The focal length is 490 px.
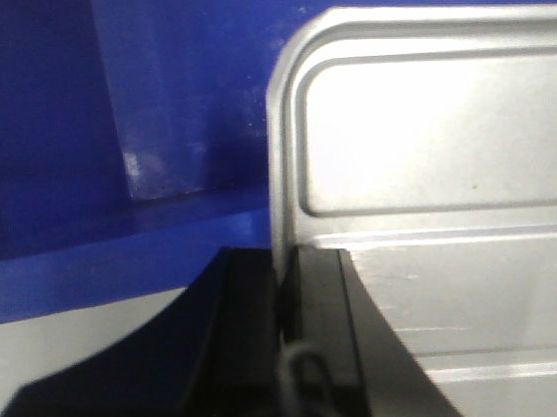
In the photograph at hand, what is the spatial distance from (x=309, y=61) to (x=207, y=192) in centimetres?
21.9

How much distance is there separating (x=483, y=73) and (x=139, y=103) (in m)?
0.259

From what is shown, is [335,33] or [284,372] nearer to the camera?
[284,372]

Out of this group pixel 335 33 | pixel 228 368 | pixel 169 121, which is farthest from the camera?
pixel 169 121

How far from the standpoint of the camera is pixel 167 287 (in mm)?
156

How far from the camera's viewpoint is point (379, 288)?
138 millimetres

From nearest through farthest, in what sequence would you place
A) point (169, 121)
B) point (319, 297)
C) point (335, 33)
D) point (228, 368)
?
point (228, 368) → point (319, 297) → point (335, 33) → point (169, 121)

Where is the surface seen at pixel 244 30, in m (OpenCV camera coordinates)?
(-0.023, -0.121, 0.328)

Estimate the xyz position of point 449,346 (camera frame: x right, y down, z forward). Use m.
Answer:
(0.049, 0.040, 0.146)

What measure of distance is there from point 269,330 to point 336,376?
0.016 metres

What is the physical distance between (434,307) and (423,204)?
31 mm

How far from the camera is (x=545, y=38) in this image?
0.121 m

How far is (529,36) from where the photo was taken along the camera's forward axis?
12.0 cm

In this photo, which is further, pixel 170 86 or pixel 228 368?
pixel 170 86

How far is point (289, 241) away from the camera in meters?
0.125

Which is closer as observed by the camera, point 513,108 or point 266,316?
point 266,316

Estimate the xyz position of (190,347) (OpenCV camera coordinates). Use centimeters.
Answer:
(-1.3, 2.0, 7.3)

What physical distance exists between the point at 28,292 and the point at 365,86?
0.396ft

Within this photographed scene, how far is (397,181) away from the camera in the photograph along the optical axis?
129 millimetres

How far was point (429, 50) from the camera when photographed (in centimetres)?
12.0

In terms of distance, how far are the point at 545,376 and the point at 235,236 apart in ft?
0.329

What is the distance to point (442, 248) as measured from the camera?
0.448 feet

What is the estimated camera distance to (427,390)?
0.223 feet
